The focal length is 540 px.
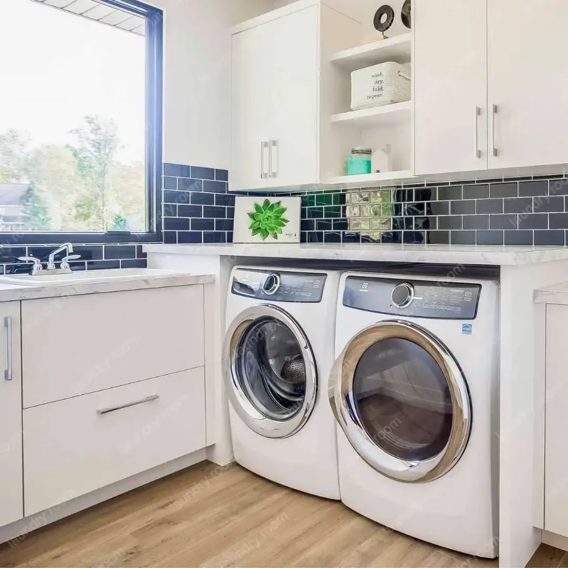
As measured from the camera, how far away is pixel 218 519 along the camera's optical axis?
195 cm

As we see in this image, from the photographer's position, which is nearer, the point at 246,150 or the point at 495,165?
the point at 495,165

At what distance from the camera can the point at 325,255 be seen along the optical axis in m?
1.96

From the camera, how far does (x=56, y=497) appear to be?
1836 millimetres

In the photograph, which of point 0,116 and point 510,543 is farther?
point 0,116

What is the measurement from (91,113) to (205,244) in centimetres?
83

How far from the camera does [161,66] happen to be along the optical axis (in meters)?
2.77

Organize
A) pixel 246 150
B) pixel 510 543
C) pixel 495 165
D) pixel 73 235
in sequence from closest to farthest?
pixel 510 543
pixel 495 165
pixel 73 235
pixel 246 150

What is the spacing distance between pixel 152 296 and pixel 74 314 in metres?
0.33

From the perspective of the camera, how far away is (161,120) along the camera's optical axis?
9.08 feet

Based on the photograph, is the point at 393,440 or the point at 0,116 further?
the point at 0,116

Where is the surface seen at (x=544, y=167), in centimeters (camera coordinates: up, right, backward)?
(44, 98, -202)

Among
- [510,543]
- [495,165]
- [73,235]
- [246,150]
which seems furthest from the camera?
[246,150]

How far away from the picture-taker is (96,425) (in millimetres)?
1947

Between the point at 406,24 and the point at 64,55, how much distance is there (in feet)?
5.19

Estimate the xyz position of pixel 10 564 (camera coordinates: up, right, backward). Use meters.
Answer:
(-0.88, -0.86, -1.69)

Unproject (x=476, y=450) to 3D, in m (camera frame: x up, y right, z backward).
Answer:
(-0.50, 0.57, -1.60)

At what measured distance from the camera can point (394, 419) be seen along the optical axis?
1813mm

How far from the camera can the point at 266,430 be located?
2156 mm

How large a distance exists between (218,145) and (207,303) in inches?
42.4

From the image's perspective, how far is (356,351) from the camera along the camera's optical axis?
1841mm

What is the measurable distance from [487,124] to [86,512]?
6.96ft

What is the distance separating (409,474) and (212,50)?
2376mm
